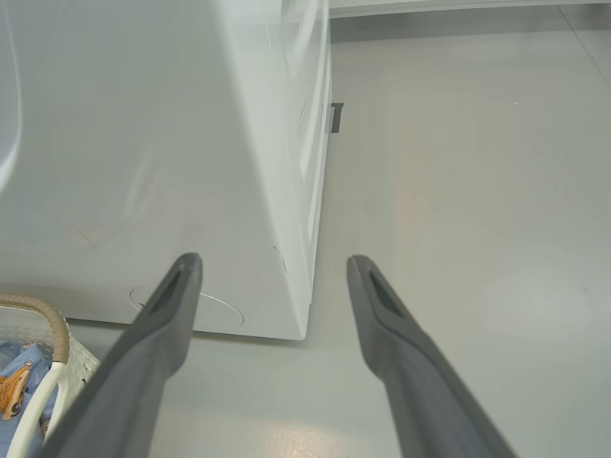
Question: Pixel (x=364, y=121) or pixel (x=234, y=46), which one's closer?
Answer: pixel (x=234, y=46)

Question: Depth estimate for pixel (x=489, y=247), please. [cm] A rough figure will do.
Answer: 46

Question: Between pixel (x=520, y=320) and pixel (x=269, y=88), which is nearer the lens?
Answer: pixel (x=269, y=88)

